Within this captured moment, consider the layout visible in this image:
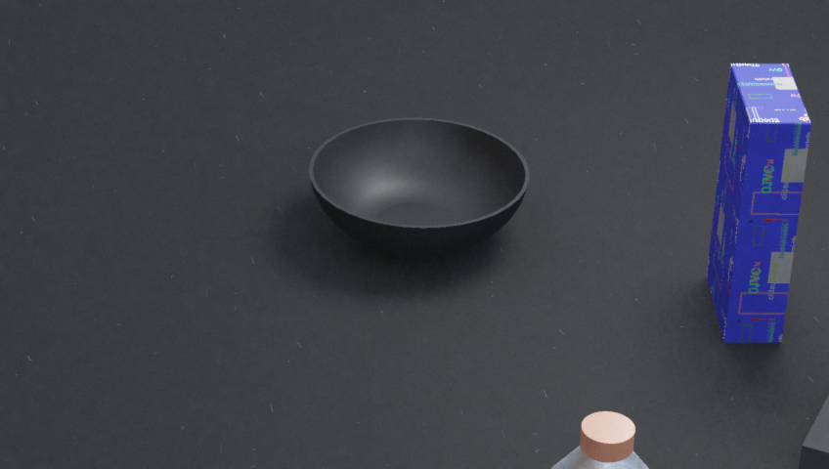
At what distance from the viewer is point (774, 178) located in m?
1.505

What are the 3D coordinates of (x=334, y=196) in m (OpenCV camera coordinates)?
(-0.060, -0.028, 1.692)

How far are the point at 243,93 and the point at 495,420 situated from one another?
49.3 cm

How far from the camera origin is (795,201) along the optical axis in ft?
4.971

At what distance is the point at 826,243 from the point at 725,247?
154mm

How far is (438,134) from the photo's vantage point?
5.699ft

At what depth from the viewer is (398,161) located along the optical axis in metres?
1.737

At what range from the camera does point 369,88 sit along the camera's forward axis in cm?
188.5

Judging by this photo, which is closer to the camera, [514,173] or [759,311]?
[759,311]

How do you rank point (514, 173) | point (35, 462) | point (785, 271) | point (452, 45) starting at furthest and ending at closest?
point (452, 45) → point (514, 173) → point (785, 271) → point (35, 462)

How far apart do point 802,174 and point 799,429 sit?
0.170 metres

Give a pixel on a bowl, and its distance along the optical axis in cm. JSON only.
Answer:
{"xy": [418, 185], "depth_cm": 173.2}

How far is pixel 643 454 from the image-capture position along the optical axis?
1.461m

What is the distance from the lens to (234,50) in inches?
76.30

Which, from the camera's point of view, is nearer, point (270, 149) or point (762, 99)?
point (762, 99)

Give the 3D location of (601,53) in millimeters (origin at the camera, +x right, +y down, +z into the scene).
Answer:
(163, -158, 1953)

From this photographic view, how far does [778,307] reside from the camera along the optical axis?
5.117ft

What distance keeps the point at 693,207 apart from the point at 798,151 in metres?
0.243
